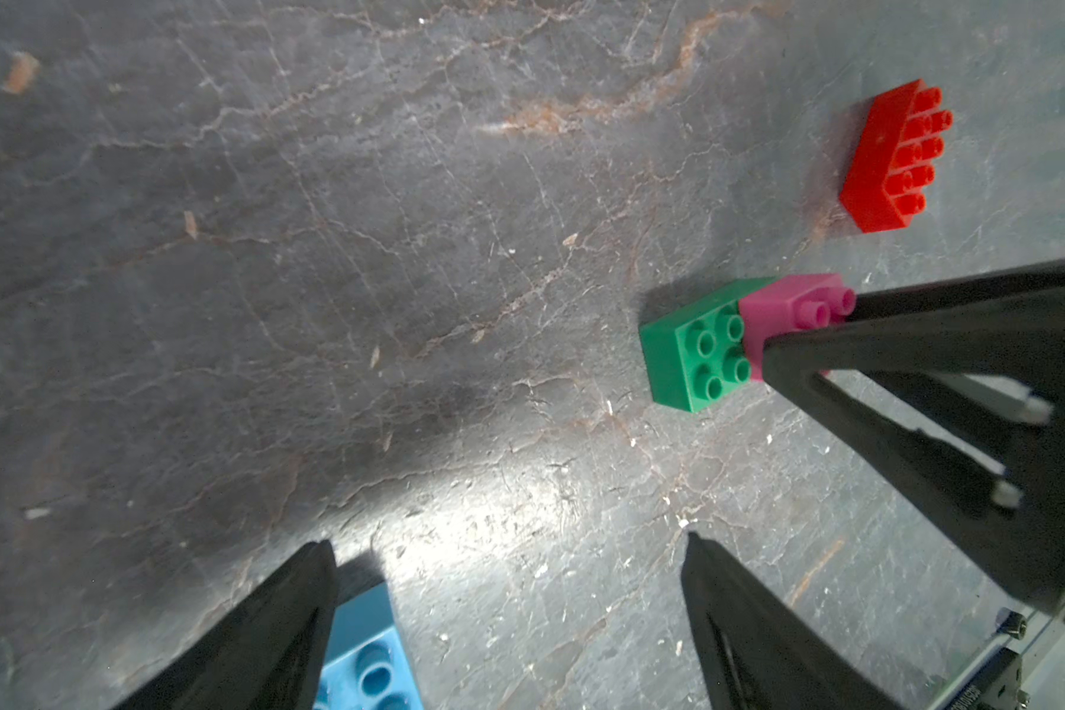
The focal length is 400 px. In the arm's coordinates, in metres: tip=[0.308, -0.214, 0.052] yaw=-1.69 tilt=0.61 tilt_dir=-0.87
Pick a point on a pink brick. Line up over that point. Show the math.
Pink brick: at (806, 302)
Where the gripper would land: (452, 507)
Gap right in the picture ≈ 0.124 m
Gap up in the picture ≈ 0.064 m
Picture right, in the arm's axes = (cos(yaw), sin(yaw)) = (cos(-1.69), sin(-1.69)) = (-0.119, -0.993)
Picture up, in the arm's axes = (-sin(yaw), cos(yaw)) = (0.993, -0.119)
Move = gap right × picture right + gap up × picture up = 0.124 × (-0.119, -0.993) + 0.064 × (0.993, -0.119) = (0.049, -0.131) m
New position = tip + move = (0.308, -0.214) + (0.049, -0.131) = (0.357, -0.345) m
Length of the move = √(0.049² + (-0.131)²) = 0.140 m
Lined up before the move (within 0.02 m)? 0.140 ≥ 0.02, so no
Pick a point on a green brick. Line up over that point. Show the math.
Green brick: at (692, 344)
Where the gripper would land: (452, 507)
Gap right in the picture ≈ 0.085 m
Gap up in the picture ≈ 0.049 m
Picture right, in the arm's axes = (cos(yaw), sin(yaw)) = (cos(-1.69), sin(-1.69)) = (-0.119, -0.993)
Picture up, in the arm's axes = (-sin(yaw), cos(yaw)) = (0.993, -0.119)
Move = gap right × picture right + gap up × picture up = 0.085 × (-0.119, -0.993) + 0.049 × (0.993, -0.119) = (0.039, -0.090) m
New position = tip + move = (0.308, -0.214) + (0.039, -0.090) = (0.347, -0.304) m
Length of the move = √(0.039² + (-0.090)²) = 0.098 m
Lined up before the move (within 0.02 m)? 0.098 ≥ 0.02, so no
